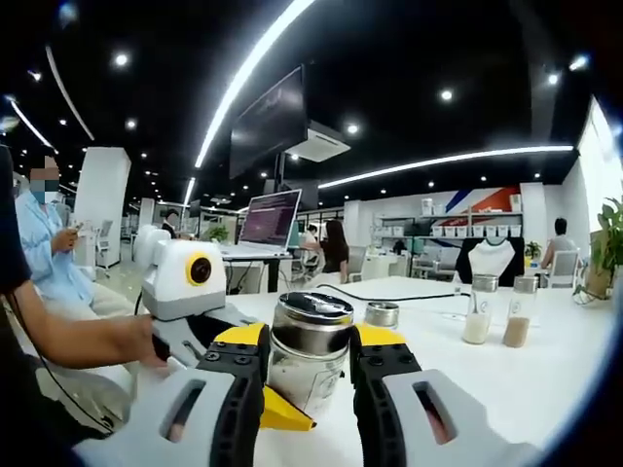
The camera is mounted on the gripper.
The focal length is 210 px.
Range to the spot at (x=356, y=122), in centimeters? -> 292.5 centimeters
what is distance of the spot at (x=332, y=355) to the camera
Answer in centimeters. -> 9.5 centimeters
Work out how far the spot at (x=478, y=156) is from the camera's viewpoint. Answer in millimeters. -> 2481 millimeters
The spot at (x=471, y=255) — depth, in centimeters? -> 91.7 centimeters
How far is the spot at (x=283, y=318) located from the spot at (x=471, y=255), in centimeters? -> 125.6 centimeters
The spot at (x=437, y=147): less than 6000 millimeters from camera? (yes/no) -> yes
